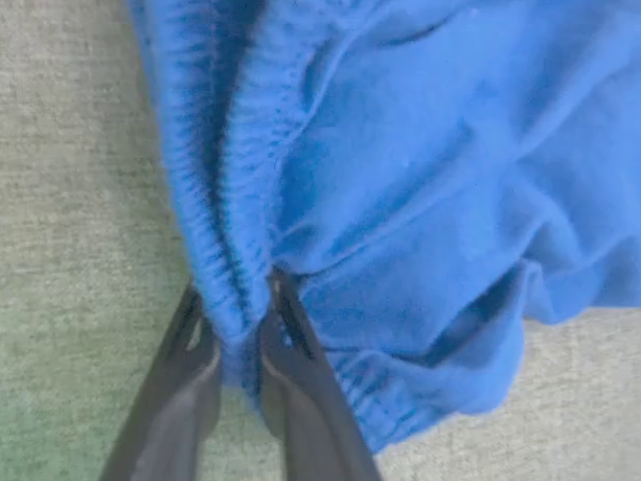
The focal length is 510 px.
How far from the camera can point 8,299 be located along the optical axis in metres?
0.085

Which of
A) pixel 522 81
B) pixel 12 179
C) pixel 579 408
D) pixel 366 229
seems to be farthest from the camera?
pixel 579 408

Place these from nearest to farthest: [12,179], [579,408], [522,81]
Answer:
[12,179], [522,81], [579,408]

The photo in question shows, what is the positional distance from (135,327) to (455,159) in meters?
0.076

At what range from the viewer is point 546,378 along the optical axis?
0.147m

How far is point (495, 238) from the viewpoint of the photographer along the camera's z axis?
0.121 metres

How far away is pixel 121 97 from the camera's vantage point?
0.095m

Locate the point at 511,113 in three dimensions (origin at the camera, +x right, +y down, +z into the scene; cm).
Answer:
(4.3, -2.9, 12.6)

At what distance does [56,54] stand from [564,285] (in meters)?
0.130

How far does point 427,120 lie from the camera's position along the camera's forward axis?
0.112 m

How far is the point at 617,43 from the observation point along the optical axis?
133 mm

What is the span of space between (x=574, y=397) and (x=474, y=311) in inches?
2.07

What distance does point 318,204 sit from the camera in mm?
101

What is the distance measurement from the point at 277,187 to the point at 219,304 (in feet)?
0.088

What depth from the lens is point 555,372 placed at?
0.487 feet

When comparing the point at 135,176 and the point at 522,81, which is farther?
the point at 522,81

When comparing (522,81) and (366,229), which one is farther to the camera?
(522,81)

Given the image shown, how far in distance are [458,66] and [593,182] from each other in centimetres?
4.5

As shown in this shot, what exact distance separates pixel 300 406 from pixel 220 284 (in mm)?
26

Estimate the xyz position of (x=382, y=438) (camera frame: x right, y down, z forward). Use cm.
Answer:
(1.3, 4.2, 11.1)

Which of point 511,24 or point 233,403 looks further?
point 511,24

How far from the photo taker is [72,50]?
0.091 m

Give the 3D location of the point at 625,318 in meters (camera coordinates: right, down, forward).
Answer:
(0.085, 0.022, 0.161)
